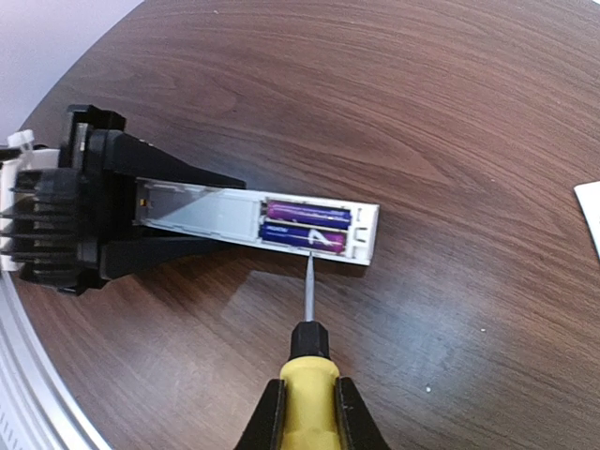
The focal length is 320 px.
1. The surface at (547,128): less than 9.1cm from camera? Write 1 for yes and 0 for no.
0
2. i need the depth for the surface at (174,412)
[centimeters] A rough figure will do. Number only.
16
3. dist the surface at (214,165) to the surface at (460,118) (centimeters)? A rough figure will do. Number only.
18
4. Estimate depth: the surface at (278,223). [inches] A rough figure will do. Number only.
6
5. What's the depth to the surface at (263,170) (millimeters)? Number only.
216
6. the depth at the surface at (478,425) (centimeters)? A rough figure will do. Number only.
12
